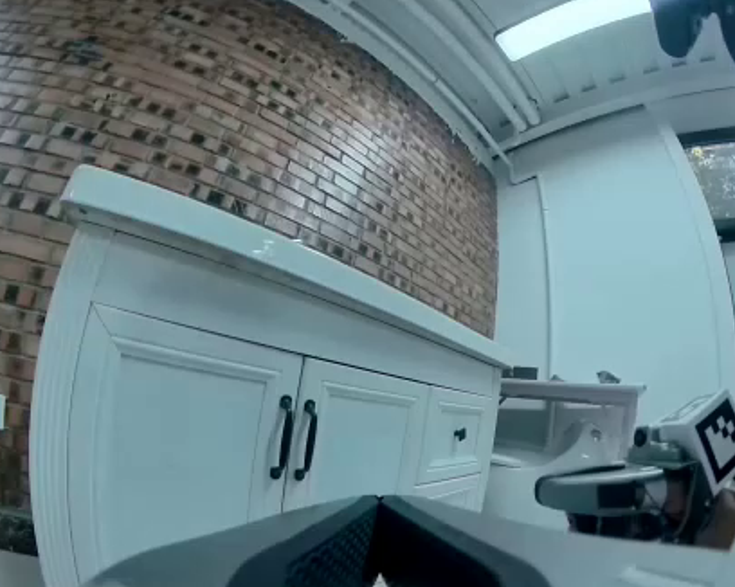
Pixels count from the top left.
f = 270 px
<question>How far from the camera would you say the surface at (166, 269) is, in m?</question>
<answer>0.312 m</answer>
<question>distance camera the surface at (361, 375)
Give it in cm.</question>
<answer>45.5 cm</answer>
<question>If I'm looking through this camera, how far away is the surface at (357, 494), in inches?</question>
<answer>15.5 in</answer>
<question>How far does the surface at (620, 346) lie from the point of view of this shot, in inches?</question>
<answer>41.8 in</answer>
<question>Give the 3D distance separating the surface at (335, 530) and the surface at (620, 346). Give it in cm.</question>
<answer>163.6 cm</answer>
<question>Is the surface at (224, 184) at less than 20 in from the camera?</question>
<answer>no</answer>
